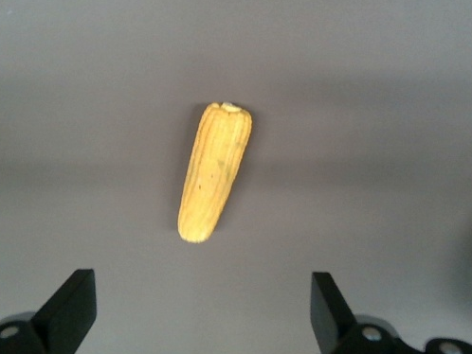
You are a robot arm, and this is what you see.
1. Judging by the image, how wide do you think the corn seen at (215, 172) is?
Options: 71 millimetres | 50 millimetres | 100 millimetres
50 millimetres
